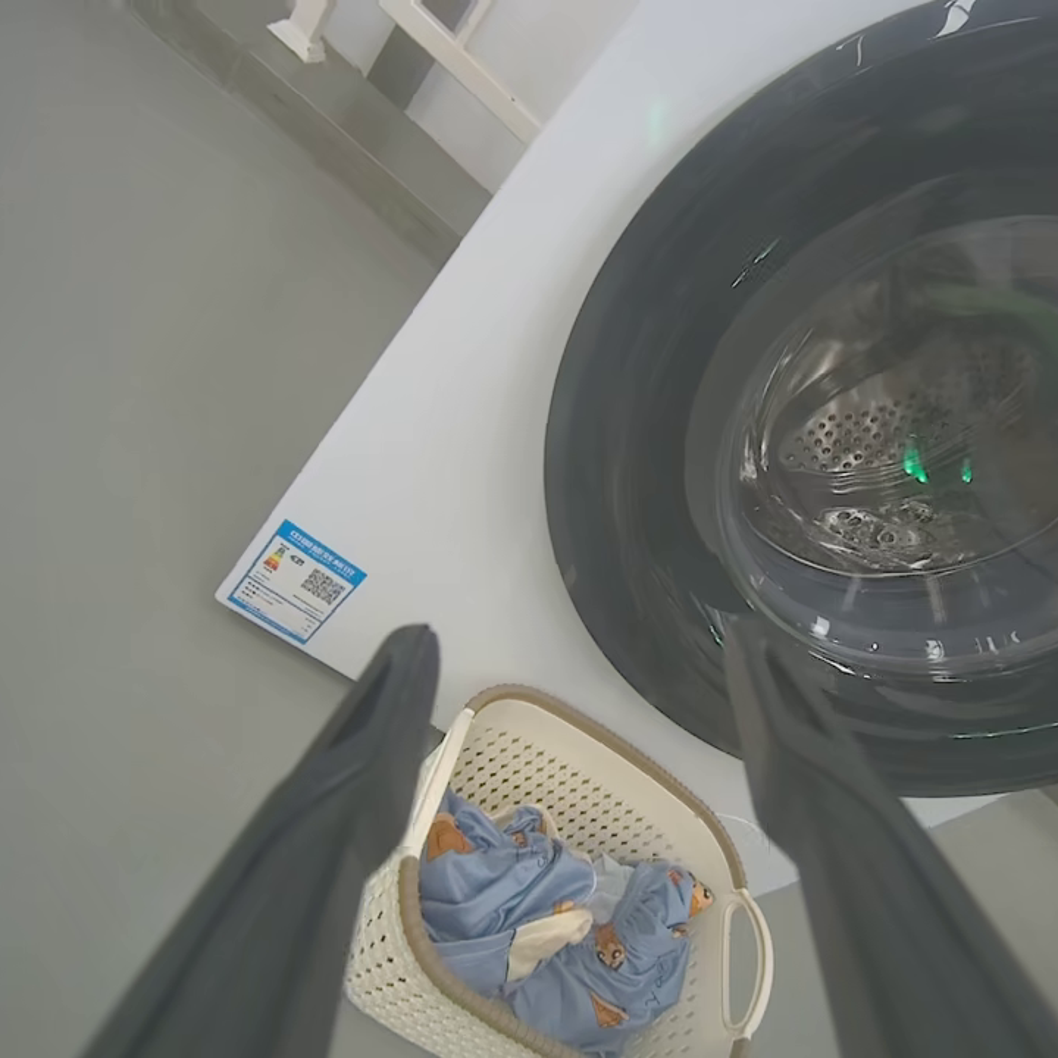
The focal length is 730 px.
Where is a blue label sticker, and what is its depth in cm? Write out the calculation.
Position in the image: (297, 582)
Edge pixels: (256, 559), (333, 611)
Span in pixels = sqrt((333 - 256)^2 + (611 - 559)^2) = 93 px
Actual span ≈ 6.3 cm
Depth = focal length * actual span / span in pixels = 730 * 6.3 / 93 = 49.5 cm
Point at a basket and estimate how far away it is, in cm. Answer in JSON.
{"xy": [525, 754], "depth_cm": 57.0}
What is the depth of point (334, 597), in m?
0.52
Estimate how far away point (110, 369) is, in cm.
61.0
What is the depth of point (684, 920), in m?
0.52
